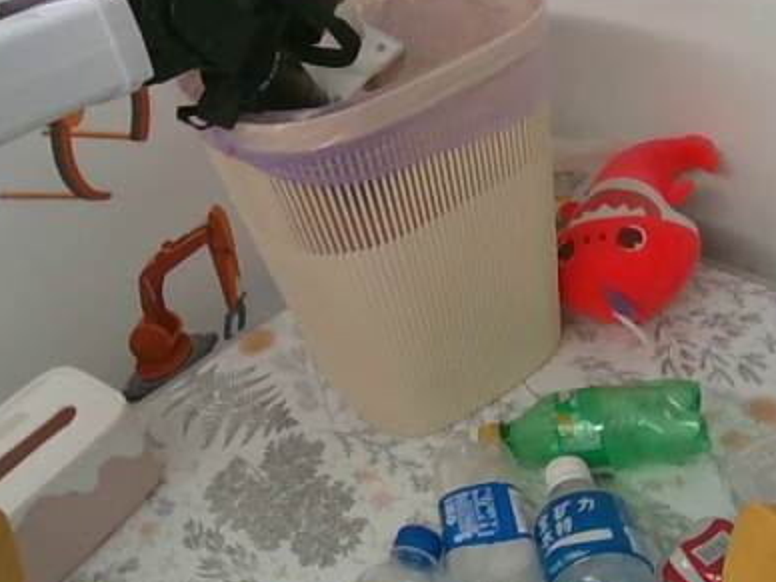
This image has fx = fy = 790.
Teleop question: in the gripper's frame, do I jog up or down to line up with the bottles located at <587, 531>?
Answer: Down
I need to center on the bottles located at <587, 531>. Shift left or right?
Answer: Right
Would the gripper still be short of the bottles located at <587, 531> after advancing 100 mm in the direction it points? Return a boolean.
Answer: True
